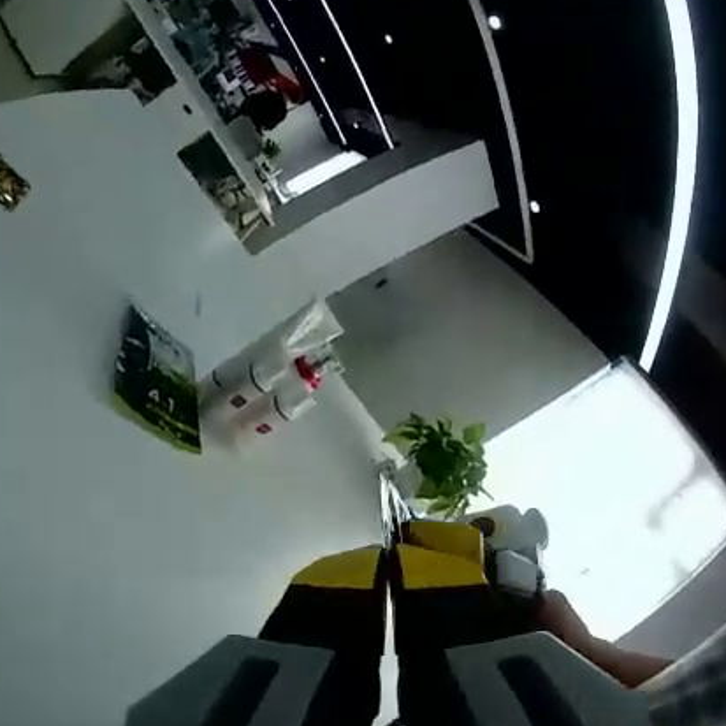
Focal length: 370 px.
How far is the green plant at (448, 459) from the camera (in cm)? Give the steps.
Real size ≈ 29.4 cm
Opposite edges: (428, 421), (470, 498)
Apparent size = √((470 - 428)² + (498 - 421)²) = 88 px
Distance from the camera = focal length · real size / apparent size = 370 · 29.4 / 88 = 123.6 cm
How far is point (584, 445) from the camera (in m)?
2.38
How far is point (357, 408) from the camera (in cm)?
149.7
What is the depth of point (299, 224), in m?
2.56
